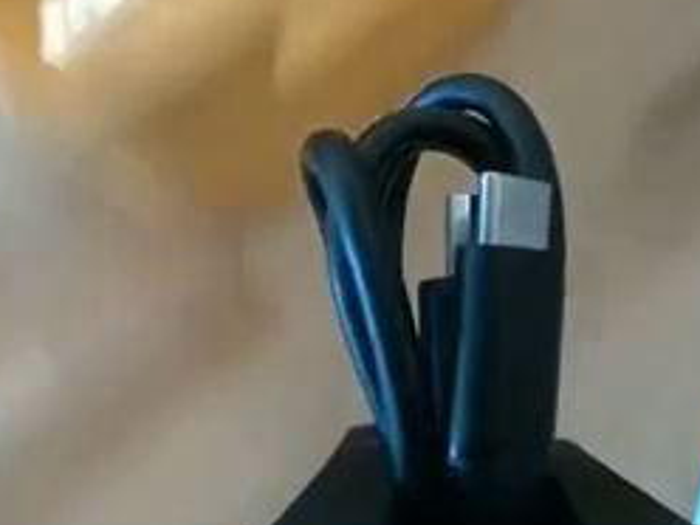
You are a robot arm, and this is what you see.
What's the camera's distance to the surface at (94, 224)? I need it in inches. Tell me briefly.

Roughly 9.9 in from the viewpoint.

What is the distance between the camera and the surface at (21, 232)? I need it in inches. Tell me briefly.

10.0 in or so.

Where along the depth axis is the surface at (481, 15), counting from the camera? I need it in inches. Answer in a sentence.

The depth is 9.8 in.

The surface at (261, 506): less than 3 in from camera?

no

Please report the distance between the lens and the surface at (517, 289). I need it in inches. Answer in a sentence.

I'd say 3.4 in.

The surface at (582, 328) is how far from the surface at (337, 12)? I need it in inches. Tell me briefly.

~3.6 in

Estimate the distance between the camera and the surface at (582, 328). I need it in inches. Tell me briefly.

Approximately 8.5 in.

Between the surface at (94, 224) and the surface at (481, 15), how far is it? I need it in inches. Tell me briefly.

roughly 4.7 in

